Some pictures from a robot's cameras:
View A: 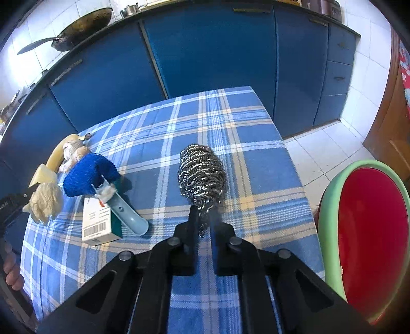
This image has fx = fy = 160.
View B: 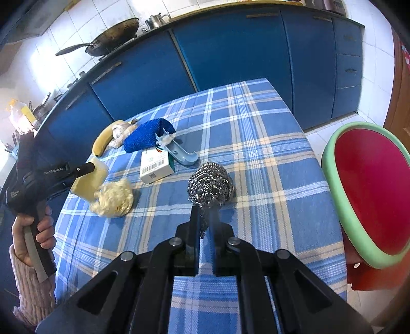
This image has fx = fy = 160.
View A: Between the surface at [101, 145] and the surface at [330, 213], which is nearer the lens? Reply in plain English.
Between the surface at [330, 213] and the surface at [101, 145], the one more in the foreground is the surface at [330, 213].
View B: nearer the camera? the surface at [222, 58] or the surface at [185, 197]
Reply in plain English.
The surface at [222, 58] and the surface at [185, 197] differ in depth, and the closer of them is the surface at [185, 197].
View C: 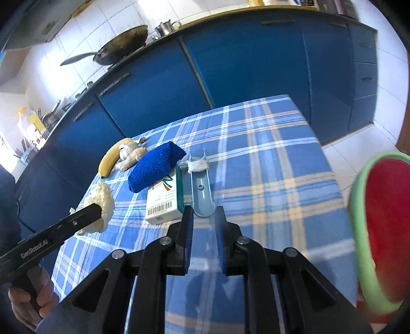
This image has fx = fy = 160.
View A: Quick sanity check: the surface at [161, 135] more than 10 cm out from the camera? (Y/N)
Y
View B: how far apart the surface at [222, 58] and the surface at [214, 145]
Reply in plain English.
The estimated distance from the surface at [214, 145] to the surface at [222, 58] is 47.8 cm.
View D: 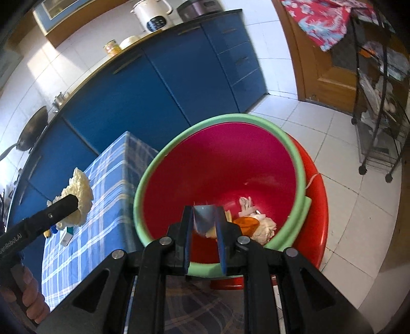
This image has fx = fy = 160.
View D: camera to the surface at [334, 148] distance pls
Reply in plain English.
In camera coordinates, the surface at [334, 148] has a depth of 64.4 cm.
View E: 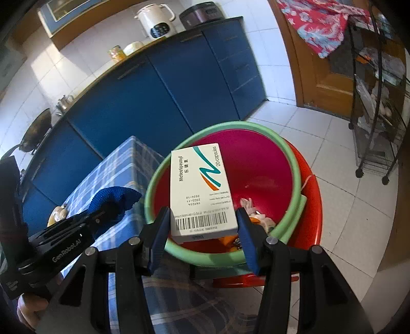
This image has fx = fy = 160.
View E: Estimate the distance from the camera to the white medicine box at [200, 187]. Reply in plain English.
The white medicine box at [200, 187] lies at roughly 12.7 cm from the camera.
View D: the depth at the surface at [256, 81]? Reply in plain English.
Looking through the camera, the surface at [256, 81] is about 104.1 cm away.
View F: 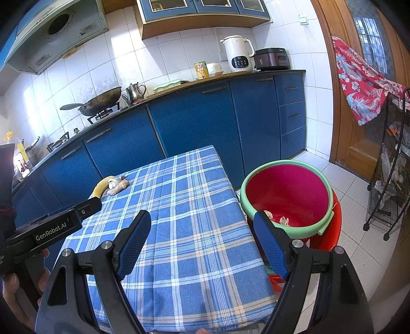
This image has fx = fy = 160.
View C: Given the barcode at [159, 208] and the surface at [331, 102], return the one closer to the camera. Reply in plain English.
For the barcode at [159, 208] versus the surface at [331, 102], closer to the camera is the barcode at [159, 208].
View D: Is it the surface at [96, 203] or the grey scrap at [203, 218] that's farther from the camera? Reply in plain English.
Of the surface at [96, 203] and the grey scrap at [203, 218], the one sitting further away is the surface at [96, 203].
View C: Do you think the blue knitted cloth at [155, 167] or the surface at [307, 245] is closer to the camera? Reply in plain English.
The nearer to the camera, of the blue knitted cloth at [155, 167] and the surface at [307, 245], is the surface at [307, 245].
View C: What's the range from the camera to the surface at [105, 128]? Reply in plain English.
Along the camera's viewing axis, the surface at [105, 128] is 56.3 cm out.
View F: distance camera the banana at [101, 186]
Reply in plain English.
The estimated depth of the banana at [101, 186] from the camera is 52.7 cm.
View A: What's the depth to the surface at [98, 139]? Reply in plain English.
From the lens, the surface at [98, 139] is about 27.2 cm away.
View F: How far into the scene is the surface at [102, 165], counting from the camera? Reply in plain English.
Measured from the camera, the surface at [102, 165] is 71.1 cm away.
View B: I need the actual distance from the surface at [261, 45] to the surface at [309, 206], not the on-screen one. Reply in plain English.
The estimated distance from the surface at [309, 206] to the surface at [261, 45] is 64.8 cm.
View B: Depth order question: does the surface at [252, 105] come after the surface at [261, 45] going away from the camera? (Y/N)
N
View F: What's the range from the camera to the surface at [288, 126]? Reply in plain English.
The surface at [288, 126] is at a depth of 110.5 cm.
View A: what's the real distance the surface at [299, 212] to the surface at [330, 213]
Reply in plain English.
The straight-line distance between the surface at [299, 212] and the surface at [330, 213] is 4.5 cm.
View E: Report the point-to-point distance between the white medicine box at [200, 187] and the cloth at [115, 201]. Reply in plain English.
distance from the white medicine box at [200, 187] to the cloth at [115, 201] is roughly 11.0 cm
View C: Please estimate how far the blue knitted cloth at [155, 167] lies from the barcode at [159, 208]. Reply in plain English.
The distance of the blue knitted cloth at [155, 167] from the barcode at [159, 208] is about 5.6 cm.
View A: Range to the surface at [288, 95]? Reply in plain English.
The camera sees the surface at [288, 95] at a depth of 62.3 cm.
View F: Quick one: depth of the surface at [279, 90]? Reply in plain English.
The camera is separated from the surface at [279, 90] by 93.4 cm.
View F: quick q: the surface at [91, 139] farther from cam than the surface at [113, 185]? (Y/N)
Y
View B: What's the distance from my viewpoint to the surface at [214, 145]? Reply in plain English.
The surface at [214, 145] appears at a camera distance of 22.9 cm.
